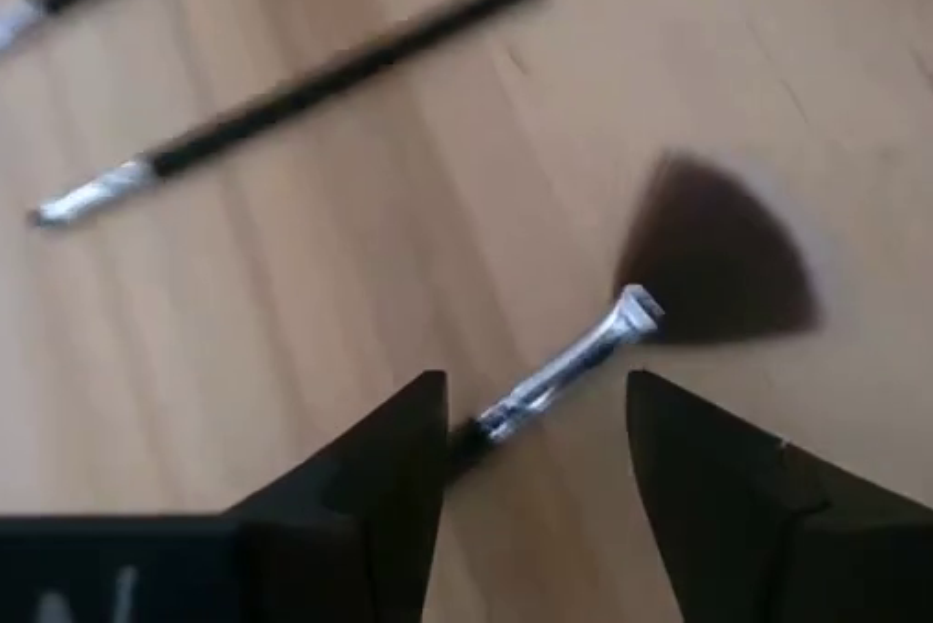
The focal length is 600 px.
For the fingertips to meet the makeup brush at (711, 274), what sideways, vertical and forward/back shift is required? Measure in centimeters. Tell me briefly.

The move is 3.3 cm right, 2.1 cm up and 1.1 cm forward.

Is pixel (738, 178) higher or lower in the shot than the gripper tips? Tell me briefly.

Pixel (738, 178) is higher in the shot.

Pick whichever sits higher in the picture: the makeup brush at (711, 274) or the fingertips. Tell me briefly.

In the picture, the makeup brush at (711, 274) appears higher than the fingertips.

